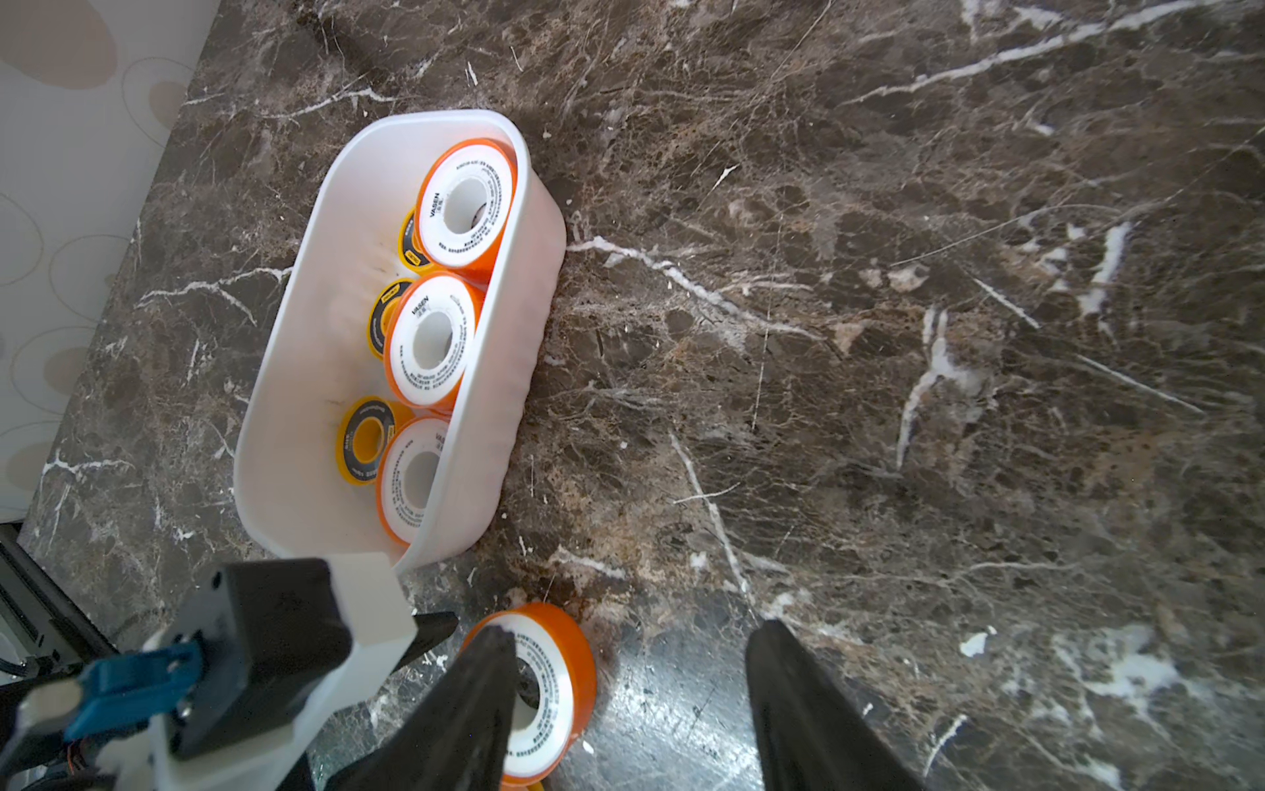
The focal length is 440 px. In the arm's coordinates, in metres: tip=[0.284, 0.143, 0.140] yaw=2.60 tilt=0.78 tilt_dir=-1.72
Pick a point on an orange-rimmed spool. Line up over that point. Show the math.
Orange-rimmed spool: at (548, 685)
Going straight down, the gripper lands at: (728, 571)
Offset right in the image ≈ -0.084 m
Offset up in the image ≈ -0.050 m
Image right, in the arm's axes = (cos(yaw), sin(yaw)) = (cos(2.60), sin(2.60)) = (-0.857, 0.516)
Image up, in the arm's axes = (-sin(yaw), cos(yaw)) = (-0.516, -0.857)
Move = offset right × image right + offset up × image up = -0.084 × (-0.857, 0.516) + (-0.050) × (-0.516, -0.857) = (0.098, 0.000) m
Target = tip + move = (0.284, 0.143) + (0.098, 0.000) = (0.382, 0.143) m
Length of the move = √(0.098² + 0.000²) = 0.098 m
Lined up before moving (within 0.02 m)? 0.098 ≥ 0.02, so no
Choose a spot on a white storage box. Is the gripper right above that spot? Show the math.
White storage box: at (314, 289)
Going straight down, the gripper lands at: (728, 571)
Offset right in the image ≈ -0.249 m
Offset up in the image ≈ 0.154 m
Image right, in the arm's axes = (cos(yaw), sin(yaw)) = (cos(2.60), sin(2.60)) = (-0.857, 0.516)
Image up, in the arm's axes = (-sin(yaw), cos(yaw)) = (-0.516, -0.857)
Move = offset right × image right + offset up × image up = -0.249 × (-0.857, 0.516) + 0.154 × (-0.516, -0.857) = (0.134, -0.260) m
Target = tip + move = (0.284, 0.143) + (0.134, -0.260) = (0.418, -0.117) m
Length of the move = √(0.134² + (-0.260)²) = 0.292 m
Lined up (within 0.02 m)? 0.292 ≥ 0.02, so no
